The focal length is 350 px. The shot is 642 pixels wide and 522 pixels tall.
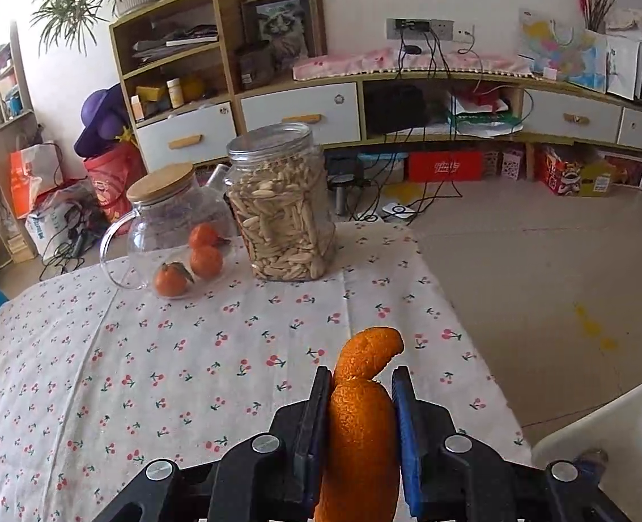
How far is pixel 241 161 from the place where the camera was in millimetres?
309

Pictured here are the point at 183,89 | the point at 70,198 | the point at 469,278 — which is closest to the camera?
the point at 469,278

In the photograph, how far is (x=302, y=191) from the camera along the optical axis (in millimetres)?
315

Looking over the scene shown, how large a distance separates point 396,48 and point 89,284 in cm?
109.2

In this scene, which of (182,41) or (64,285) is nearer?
(64,285)

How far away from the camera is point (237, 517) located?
5.2 centimetres

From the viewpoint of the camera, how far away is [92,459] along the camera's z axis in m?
0.23

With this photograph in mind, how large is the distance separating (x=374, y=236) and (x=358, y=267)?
0.214ft

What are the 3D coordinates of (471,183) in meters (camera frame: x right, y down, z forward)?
(0.534, -0.291, 1.165)

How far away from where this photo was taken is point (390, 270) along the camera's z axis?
14.45 inches

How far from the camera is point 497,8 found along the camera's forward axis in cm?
96.1

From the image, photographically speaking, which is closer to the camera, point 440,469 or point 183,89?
point 440,469

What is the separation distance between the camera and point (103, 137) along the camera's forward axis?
109.7 cm

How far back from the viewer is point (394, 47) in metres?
1.01

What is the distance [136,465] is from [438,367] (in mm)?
268

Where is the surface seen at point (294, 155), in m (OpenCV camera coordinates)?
(-0.025, -0.096, 0.308)

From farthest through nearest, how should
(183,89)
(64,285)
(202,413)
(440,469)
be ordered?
(183,89), (64,285), (202,413), (440,469)

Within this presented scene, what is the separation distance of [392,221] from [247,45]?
0.80m

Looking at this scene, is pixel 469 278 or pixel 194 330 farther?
pixel 469 278

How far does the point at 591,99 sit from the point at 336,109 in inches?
36.64

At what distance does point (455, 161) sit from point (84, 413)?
1234mm

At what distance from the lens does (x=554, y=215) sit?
3.127ft

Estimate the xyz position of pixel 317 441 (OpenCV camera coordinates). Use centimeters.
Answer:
(-0.2, 4.5, 8.0)
